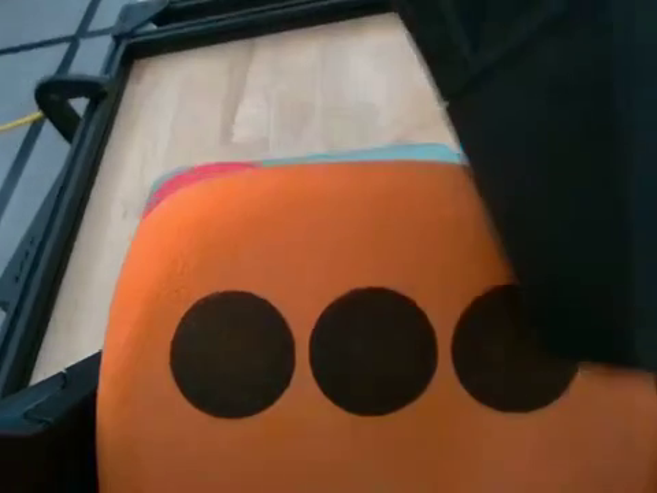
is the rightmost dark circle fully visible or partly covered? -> partly covered
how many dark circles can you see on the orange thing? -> there are three dark circles on it.
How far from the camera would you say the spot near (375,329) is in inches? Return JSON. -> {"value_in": 2.4}
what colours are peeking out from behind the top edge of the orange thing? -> pinkish red and light blue
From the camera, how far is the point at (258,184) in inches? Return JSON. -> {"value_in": 2.5}
